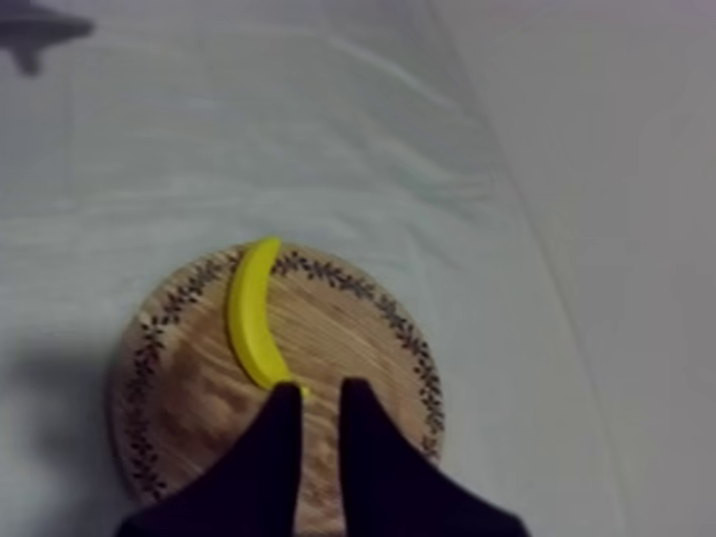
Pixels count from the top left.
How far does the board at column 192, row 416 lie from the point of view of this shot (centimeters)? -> 43.3
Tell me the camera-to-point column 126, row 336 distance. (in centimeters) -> 42.8
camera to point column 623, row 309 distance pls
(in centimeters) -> 60.2
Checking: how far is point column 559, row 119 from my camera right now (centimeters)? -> 65.1
